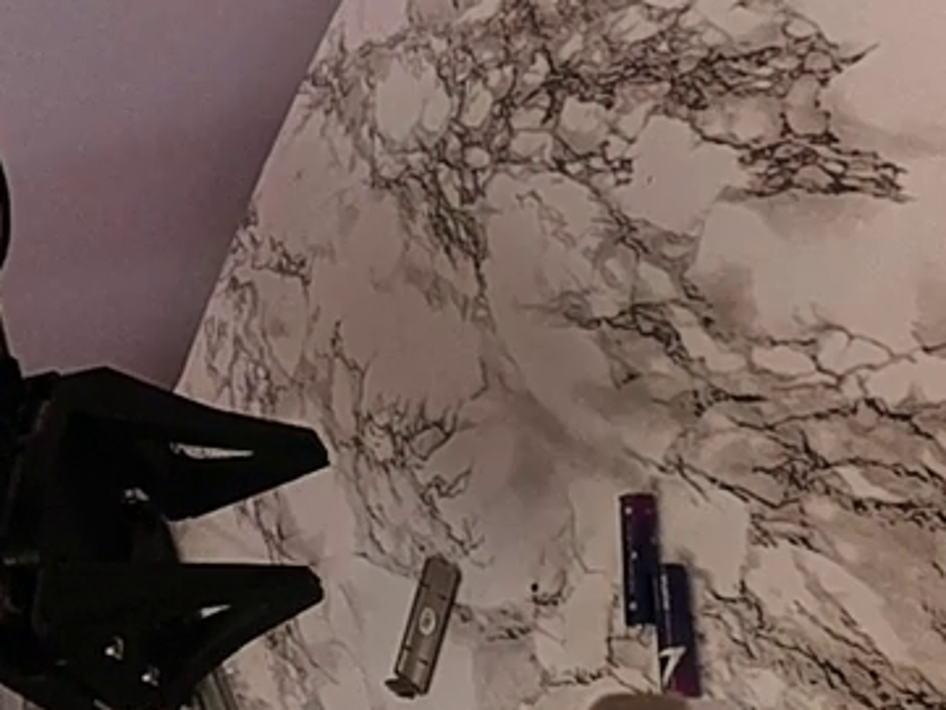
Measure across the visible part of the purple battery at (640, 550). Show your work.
Physical size ≈ 4.2 cm
Edges: (638, 493), (643, 624)
Size in pixels = √((643 - 638)² + (624 - 493)²) = 131 px
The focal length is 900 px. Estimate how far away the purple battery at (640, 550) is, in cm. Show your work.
Distance from the camera = focal length · physical size / size in pixels = 900 · 4.2 / 131 = 28.9 cm
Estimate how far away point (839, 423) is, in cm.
24.8
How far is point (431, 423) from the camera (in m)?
0.399
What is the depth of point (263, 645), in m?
0.472
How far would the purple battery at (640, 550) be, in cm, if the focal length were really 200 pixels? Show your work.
Distance from the camera = focal length · physical size / size in pixels = 200 · 4.2 / 131 = 6.4 cm
